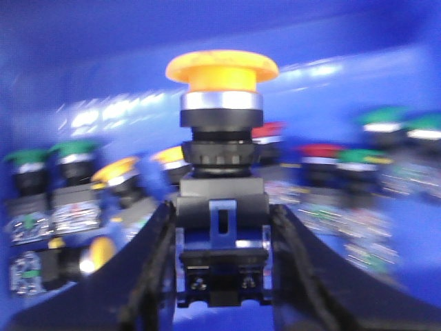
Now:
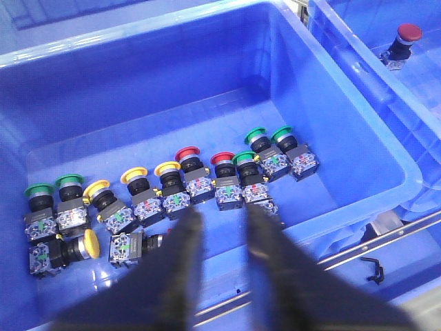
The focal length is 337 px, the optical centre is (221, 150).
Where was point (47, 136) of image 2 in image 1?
[42, 61]
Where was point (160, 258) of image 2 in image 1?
on the gripper
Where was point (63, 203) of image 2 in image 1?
[63, 190]
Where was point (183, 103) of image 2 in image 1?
[262, 31]
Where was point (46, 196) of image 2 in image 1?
[38, 173]
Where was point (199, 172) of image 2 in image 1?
[278, 171]
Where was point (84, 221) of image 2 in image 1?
[94, 222]
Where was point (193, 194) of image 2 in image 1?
hidden
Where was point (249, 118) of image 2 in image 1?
[365, 78]
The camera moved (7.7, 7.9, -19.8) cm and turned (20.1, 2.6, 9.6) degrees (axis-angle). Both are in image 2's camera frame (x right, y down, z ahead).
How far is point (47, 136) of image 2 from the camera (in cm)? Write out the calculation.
In image 1: (42, 61)
Lens distortion: small
With the camera's turn undone = (42, 61) rotated by (-20.1, -2.6, -9.6) degrees = (22, 213)
Shift in y = 213 − 136 = 77 px
Pixels from centre = 213 − 150 = 63 px
Depth = (focal length × move down − pixels from centre × move ahead) ÷ shift = (337 × 7.9 − 63 × (-19.8)) ÷ 77 = (2662.3 − (-1247.4)) ÷ 77 = 3909.7 ÷ 77 = 50.8 cm
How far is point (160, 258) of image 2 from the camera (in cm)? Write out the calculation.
In image 1: it moves with the camera, so can't triangulate
Depth by eye ≈ 8.5 cm
